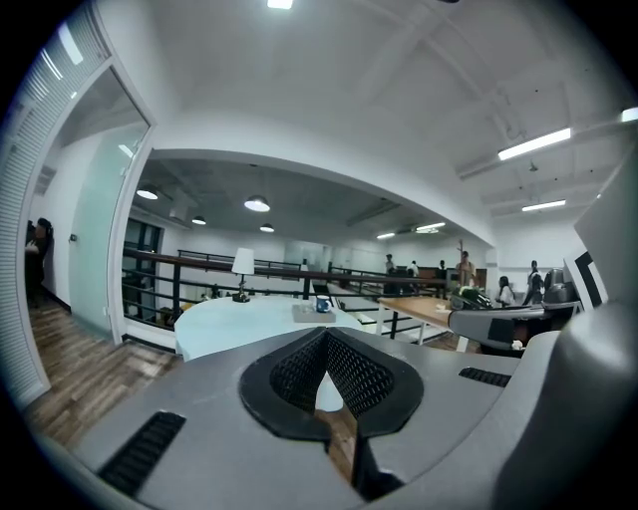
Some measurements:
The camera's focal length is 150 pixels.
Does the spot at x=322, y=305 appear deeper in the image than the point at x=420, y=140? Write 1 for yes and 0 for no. 0
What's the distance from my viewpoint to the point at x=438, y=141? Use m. Around 2.08m.
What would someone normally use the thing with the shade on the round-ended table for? It's a lamp, normally used to light up the area around it.
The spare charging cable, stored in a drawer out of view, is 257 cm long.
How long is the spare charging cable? 257 cm.
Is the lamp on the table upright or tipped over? Upright.
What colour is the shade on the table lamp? The lamp's shade is white.
